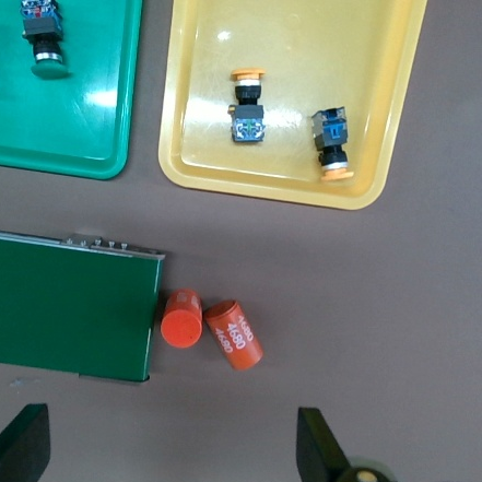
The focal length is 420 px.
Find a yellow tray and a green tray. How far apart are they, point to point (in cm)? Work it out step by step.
Yellow tray: at (289, 45), depth ≈ 47.7 cm
Green tray: at (82, 108), depth ≈ 49.3 cm
Difference in the image plane ≈ 24.8 cm
Depth difference = 49.3 - 47.7 = 1.6 cm
Straight-line distance = √(difference in the image plane² + depth difference²) = √(24.8² + 1.6²) = 24.9 cm
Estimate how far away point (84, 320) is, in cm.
48.3
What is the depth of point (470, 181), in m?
0.515
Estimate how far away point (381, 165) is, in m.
0.487
